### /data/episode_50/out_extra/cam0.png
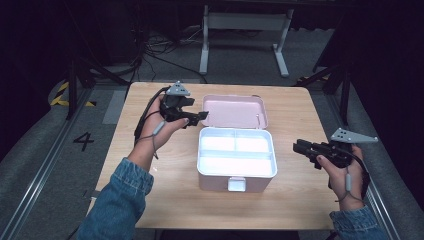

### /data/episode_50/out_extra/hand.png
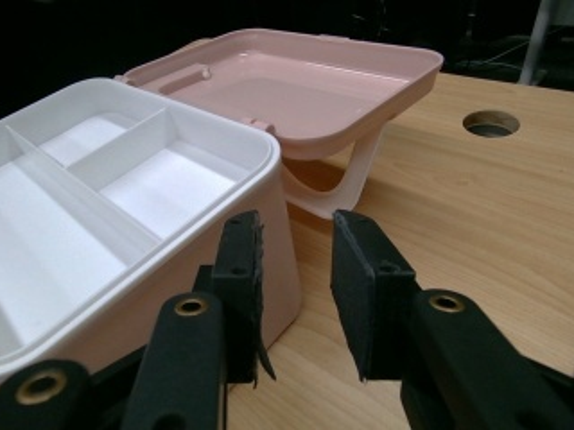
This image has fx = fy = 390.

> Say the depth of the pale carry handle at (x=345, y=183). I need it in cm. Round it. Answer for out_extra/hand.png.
The pale carry handle at (x=345, y=183) sits 27 cm from the camera.
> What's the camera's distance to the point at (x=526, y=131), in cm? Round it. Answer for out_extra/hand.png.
The point at (x=526, y=131) is at a depth of 38 cm.
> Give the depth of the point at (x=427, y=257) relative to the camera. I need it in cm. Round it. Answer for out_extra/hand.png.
The point at (x=427, y=257) sits 29 cm from the camera.
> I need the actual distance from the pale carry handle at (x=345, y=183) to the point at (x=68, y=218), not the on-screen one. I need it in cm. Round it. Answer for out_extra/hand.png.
Between the pale carry handle at (x=345, y=183) and the point at (x=68, y=218), the distance is 17 cm.
